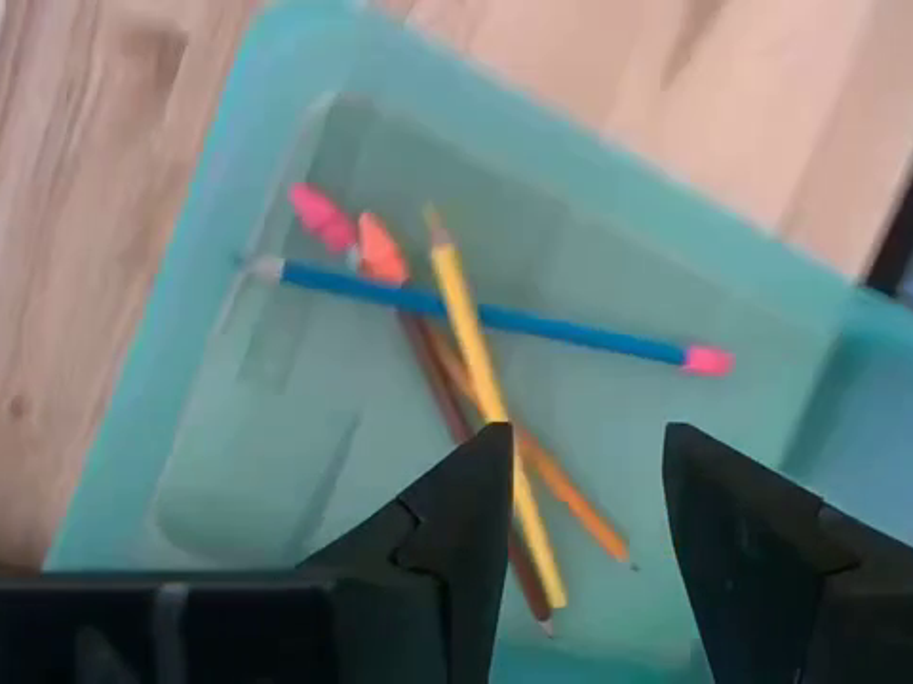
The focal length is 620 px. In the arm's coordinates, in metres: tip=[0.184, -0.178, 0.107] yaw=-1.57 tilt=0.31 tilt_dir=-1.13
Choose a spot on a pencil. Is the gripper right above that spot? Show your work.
Pencil: pixel (447, 268)
Spot straight below the gripper: (483, 336)
Offset right in the picture ≈ -0.011 m
Offset up in the picture ≈ 0.024 m
Picture right, in the arm's axes = (cos(yaw), sin(yaw)) = (cos(-1.57), sin(-1.57)) = (0.001, -1.000)
Picture up, in the arm's axes = (-sin(yaw), cos(yaw)) = (1.000, 0.001)
Move = offset right * picture right + offset up * picture up = -0.011 * (0.001, -1.000) + 0.024 * (1.000, 0.001) = (0.024, 0.011) m
New position = tip + move = (0.184, -0.178) + (0.024, 0.011) = (0.208, -0.167) m
Distance to move = sqrt(0.024^2 + 0.011^2) = 0.026 m
Lined up (within 0.02 m)? 0.026 >= 0.02, so no
